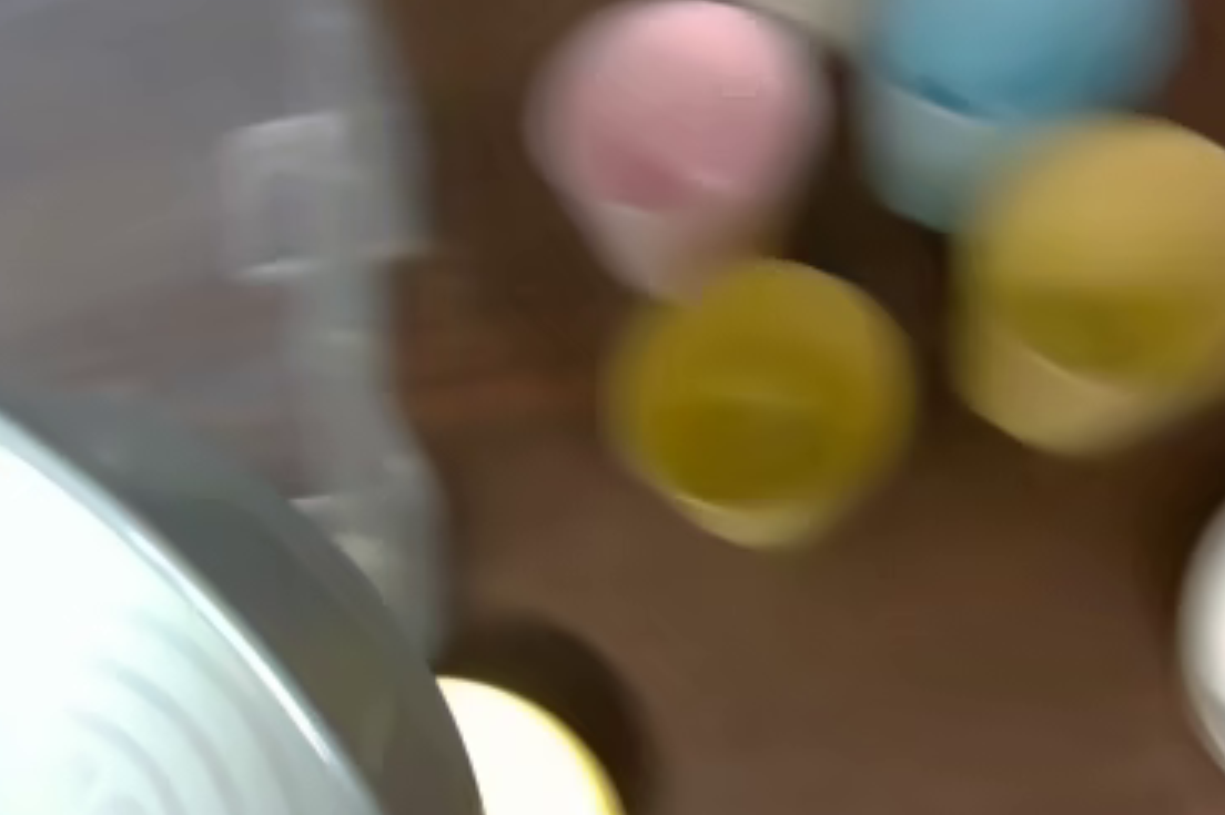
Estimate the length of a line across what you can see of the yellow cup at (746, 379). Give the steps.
Real span ≈ 7.6 cm
Opposite edges: (674, 307), (860, 493)
Span in the image = √((860 - 674)² + (493 - 307)²) = 263 px
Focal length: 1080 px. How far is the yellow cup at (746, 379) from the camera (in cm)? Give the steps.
Distance = focal length · real span / span in the image = 1080 · 7.6 / 263 = 31.2 cm
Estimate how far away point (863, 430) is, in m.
0.30
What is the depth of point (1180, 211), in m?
0.30
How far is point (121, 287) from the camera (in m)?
0.46
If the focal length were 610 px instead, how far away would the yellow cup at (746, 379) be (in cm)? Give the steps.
Distance = focal length · real span / span in the image = 610 · 7.6 / 263 = 17.6 cm
